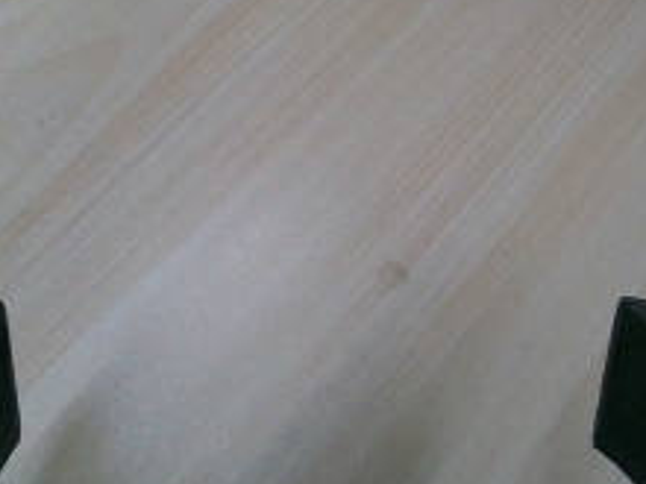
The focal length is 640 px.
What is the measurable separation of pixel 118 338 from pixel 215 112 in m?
0.058

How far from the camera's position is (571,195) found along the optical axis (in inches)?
6.04

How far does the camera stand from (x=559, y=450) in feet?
0.415

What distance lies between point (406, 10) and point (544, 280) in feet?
0.255

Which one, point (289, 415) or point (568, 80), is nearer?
point (289, 415)

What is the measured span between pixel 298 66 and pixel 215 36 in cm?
2.2

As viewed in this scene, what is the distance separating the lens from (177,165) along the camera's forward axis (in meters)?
0.139

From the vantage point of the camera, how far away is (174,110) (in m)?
0.145

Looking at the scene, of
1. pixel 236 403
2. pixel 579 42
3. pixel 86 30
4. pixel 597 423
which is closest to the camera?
pixel 597 423

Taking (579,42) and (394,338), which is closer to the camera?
(394,338)

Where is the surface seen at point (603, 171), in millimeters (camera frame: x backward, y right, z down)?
(-158, 64, -16)

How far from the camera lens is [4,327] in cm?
8.1

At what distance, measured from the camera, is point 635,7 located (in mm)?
184

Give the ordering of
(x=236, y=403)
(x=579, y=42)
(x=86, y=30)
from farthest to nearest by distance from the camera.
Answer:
(x=579, y=42)
(x=86, y=30)
(x=236, y=403)

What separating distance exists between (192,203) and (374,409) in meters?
0.057

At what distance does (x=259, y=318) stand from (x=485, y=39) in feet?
0.314

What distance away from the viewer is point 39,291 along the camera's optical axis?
12.1cm

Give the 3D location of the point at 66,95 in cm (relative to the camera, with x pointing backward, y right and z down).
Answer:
(-14.2, -5.9, -3.4)

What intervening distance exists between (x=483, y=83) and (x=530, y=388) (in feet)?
0.248

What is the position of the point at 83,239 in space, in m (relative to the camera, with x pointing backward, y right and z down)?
(-0.128, -0.050, -0.001)

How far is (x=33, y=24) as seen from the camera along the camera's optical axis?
0.149m

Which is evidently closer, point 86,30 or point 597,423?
point 597,423

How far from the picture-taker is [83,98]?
142mm
